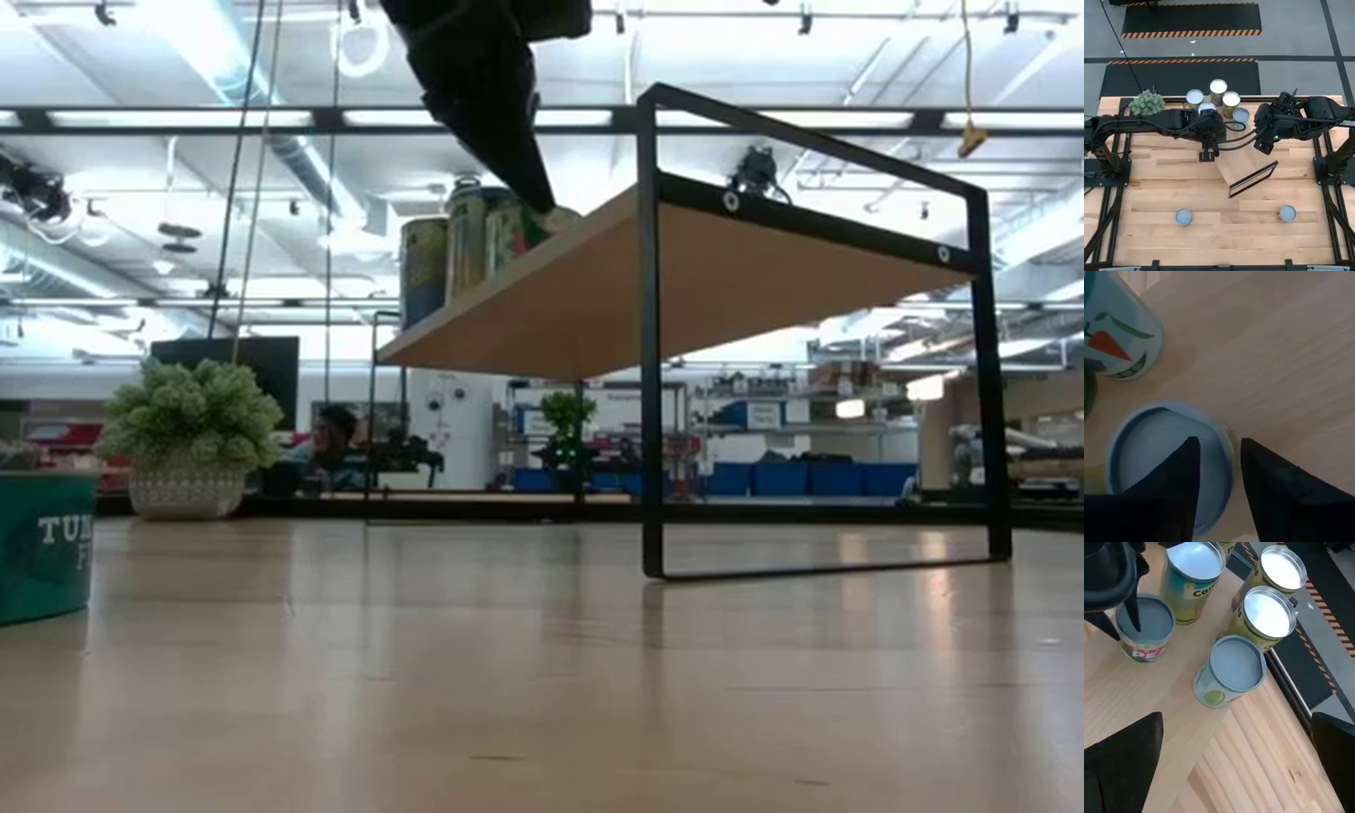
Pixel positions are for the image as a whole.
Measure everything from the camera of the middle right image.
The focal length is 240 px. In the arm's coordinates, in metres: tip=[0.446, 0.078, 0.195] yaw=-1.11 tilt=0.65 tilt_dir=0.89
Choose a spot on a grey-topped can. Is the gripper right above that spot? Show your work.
Grey-topped can: at (1145, 442)
Spot straight below the gripper: (1226, 451)
Offset right in the picture: about -0.043 m
Offset up in the picture: about 0.005 m
Picture right, in the arm's axes = (cos(yaw), sin(yaw)) = (cos(-1.11), sin(-1.11)) = (0.445, -0.896)
Picture up, in the arm's axes = (-sin(yaw), cos(yaw)) = (0.896, 0.445)
Move = offset right * picture right + offset up * picture up = -0.043 * (0.445, -0.896) + 0.005 * (0.896, 0.445) = (-0.015, 0.041) m
Goal = tip + move = (0.446, 0.078) + (-0.015, 0.041) = (0.431, 0.119) m
Length of the move = sqrt((-0.015)^2 + 0.041^2) = 0.044 m
Lined up (within 0.02 m)? 0.044 >= 0.02, so no
